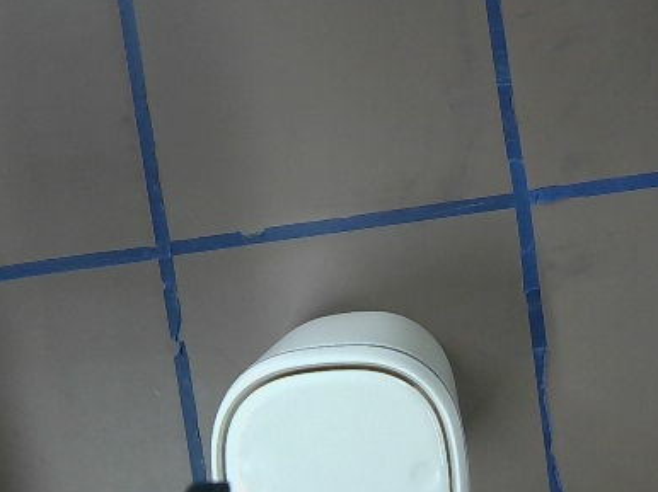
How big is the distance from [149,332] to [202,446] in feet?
0.287

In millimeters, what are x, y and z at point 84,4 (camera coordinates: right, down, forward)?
(-161, -161, 534)

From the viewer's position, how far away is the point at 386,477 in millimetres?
410

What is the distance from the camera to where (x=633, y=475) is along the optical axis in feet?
1.724

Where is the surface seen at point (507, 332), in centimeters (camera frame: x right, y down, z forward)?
(12.0, 5.9, 52.5)

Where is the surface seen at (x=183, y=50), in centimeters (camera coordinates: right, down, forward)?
(-9.6, -13.0, 52.9)

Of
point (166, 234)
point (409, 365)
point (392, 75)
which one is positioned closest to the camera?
point (409, 365)

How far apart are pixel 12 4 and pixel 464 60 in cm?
30.2

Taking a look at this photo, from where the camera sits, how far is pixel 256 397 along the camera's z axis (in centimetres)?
41.5

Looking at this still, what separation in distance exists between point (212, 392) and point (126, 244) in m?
0.117

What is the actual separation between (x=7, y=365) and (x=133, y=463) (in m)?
0.111

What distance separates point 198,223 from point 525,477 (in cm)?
28.2

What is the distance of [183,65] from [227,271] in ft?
0.462

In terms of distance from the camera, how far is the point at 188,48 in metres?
0.529

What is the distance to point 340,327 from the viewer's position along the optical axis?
1.551ft

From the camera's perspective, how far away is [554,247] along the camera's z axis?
51.3cm

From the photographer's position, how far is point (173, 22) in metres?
0.528

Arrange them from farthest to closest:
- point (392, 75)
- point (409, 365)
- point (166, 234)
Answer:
point (166, 234), point (392, 75), point (409, 365)

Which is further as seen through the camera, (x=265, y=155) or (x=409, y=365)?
(x=265, y=155)

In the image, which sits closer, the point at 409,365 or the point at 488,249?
the point at 409,365

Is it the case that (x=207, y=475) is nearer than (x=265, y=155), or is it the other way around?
(x=265, y=155)

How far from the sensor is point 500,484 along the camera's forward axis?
1.770 ft

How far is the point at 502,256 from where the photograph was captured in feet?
1.702
